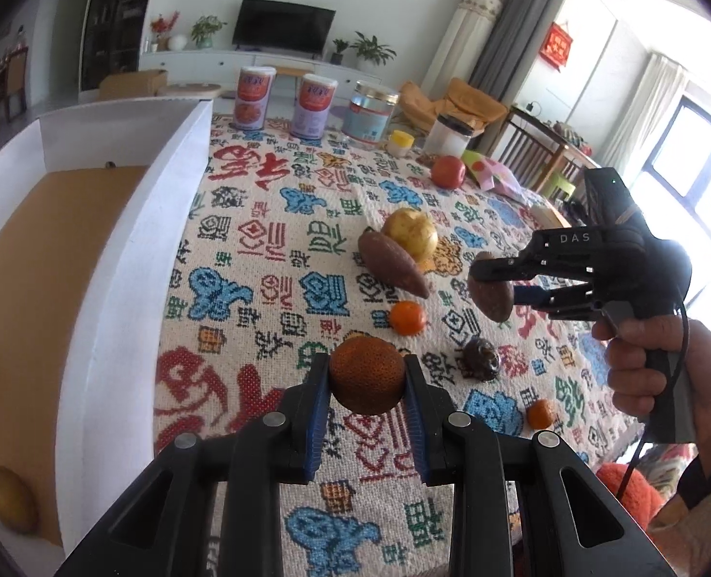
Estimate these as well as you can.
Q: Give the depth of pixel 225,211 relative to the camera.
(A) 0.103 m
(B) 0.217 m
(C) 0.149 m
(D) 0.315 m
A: (D)
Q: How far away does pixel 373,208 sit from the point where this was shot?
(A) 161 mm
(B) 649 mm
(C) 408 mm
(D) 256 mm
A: (C)
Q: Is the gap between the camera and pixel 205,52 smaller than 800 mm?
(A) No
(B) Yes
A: (A)
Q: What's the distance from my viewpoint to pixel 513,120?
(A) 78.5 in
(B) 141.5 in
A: (A)
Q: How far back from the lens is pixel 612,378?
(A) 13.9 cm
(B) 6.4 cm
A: (A)
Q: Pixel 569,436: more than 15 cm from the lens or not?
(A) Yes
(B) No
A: (A)
